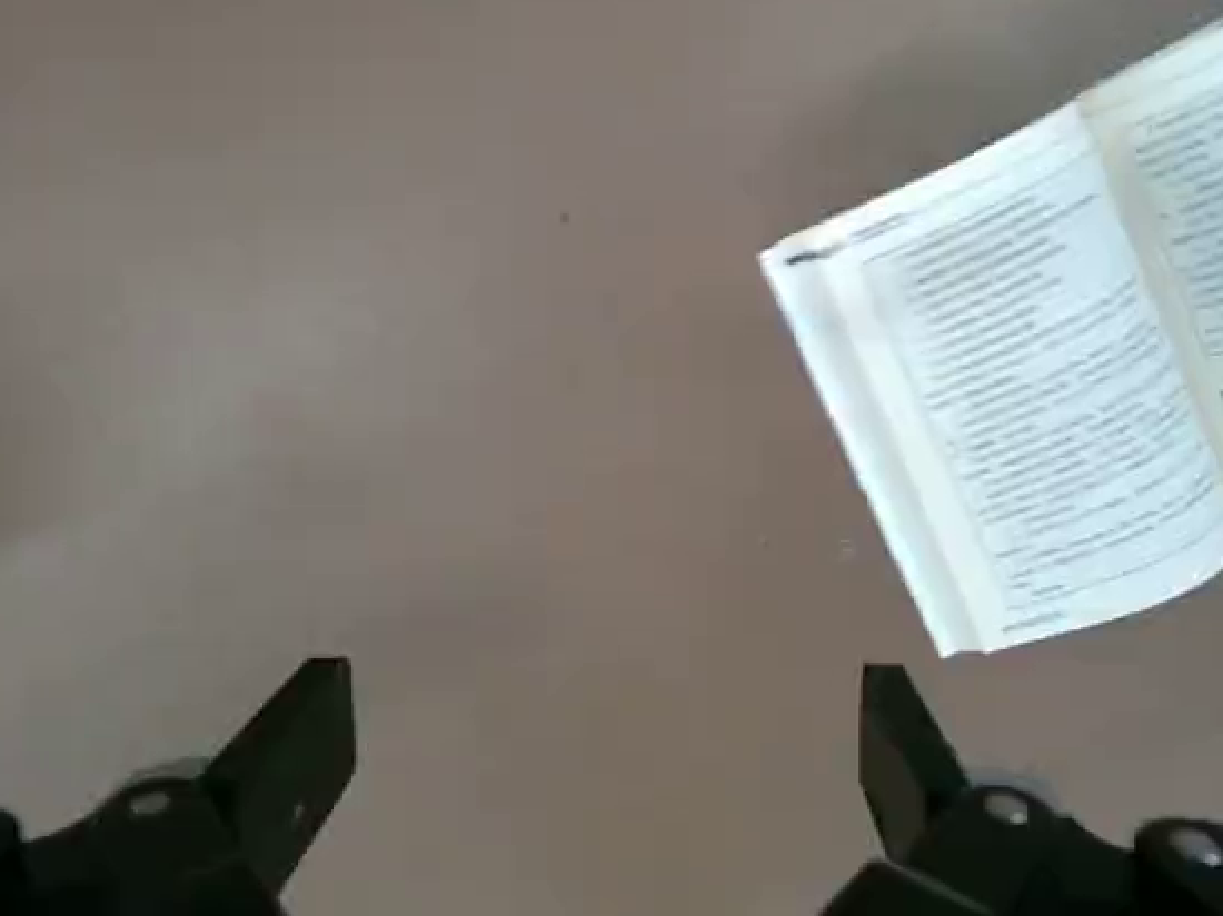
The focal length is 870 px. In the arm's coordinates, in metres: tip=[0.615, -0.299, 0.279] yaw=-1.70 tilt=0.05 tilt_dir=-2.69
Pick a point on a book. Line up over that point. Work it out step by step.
Book: pixel (1081, 347)
Going straight down, the gripper lands at: (636, 402)
Offset right in the image: about 0.205 m
Offset up in the image: about 0.030 m
Image right, in the arm's axes = (cos(yaw), sin(yaw)) = (cos(-1.70), sin(-1.70)) = (-0.129, -0.992)
Image up, in the arm's axes = (-sin(yaw), cos(yaw)) = (0.992, -0.129)
Move = offset right * image right + offset up * image up = 0.205 * (-0.129, -0.992) + 0.030 * (0.992, -0.129) = (0.003, -0.207) m
Goal = tip + move = (0.615, -0.299) + (0.003, -0.207) = (0.618, -0.506) m
Distance to move = sqrt(0.003^2 + (-0.207)^2) = 0.207 m
Lined up to begin with (within 0.02 m)? 0.207 >= 0.02, so no
